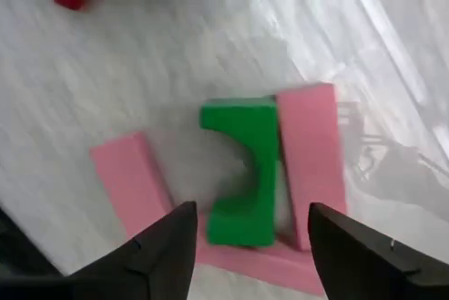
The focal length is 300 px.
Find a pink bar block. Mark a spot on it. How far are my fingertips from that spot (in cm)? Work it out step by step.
Where the fingertips would meet: pixel (256, 214), depth ≈ 10.9 cm
Pink bar block: pixel (306, 104), depth ≈ 12.2 cm
Forward = object depth - fingertip depth = 12.2 - 10.9 = 1.3 cm
Right of the fingertips ≈ 2.2 cm
Down from the fingertips ≈ -4.3 cm
Total distance = √(forward² + right² + down²) = √(1.3² + 2.2² + (-4.3)²) = 5.0 cm
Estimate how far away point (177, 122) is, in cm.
14.6
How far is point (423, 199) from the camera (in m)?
0.15
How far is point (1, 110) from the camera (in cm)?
15.2
